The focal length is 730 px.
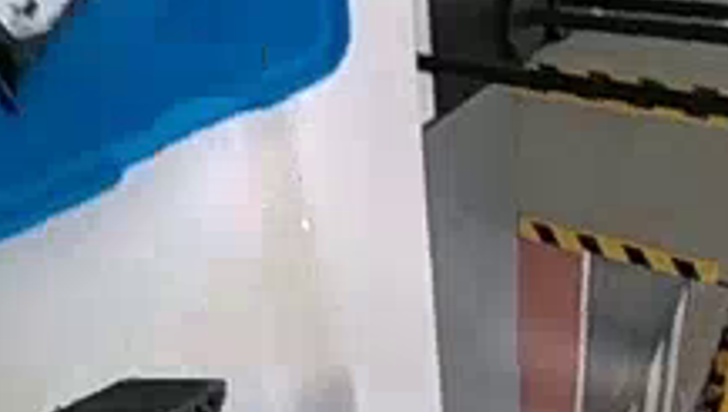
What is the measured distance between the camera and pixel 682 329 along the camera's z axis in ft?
23.225

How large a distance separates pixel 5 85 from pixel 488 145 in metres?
2.312

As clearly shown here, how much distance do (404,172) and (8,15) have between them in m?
0.383

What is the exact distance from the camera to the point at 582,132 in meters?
2.538

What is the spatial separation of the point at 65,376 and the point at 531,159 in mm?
2456

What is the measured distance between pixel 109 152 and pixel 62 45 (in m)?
0.085

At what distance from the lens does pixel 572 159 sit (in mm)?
2611

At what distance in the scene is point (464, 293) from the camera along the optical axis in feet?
8.748

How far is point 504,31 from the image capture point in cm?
246.2

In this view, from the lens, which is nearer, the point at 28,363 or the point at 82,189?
the point at 82,189

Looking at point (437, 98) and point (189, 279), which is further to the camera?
point (437, 98)

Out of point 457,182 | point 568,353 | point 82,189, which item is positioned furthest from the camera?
point 568,353

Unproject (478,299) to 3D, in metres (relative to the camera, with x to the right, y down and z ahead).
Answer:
(0.446, 0.363, 2.793)

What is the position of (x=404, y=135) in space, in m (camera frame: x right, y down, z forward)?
(0.036, -0.061, 0.627)

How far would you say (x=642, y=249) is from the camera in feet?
8.533

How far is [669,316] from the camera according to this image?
6.319m

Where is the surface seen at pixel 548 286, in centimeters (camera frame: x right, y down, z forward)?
(89.2, 39.0, 342.7)

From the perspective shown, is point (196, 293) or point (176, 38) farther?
point (196, 293)

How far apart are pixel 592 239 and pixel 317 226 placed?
2.357 meters

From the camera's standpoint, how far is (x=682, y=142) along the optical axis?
2.317 m

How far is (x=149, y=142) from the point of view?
33.3 centimetres

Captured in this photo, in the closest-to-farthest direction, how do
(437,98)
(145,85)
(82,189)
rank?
(82,189) < (145,85) < (437,98)

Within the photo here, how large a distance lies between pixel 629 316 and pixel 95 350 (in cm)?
509.3
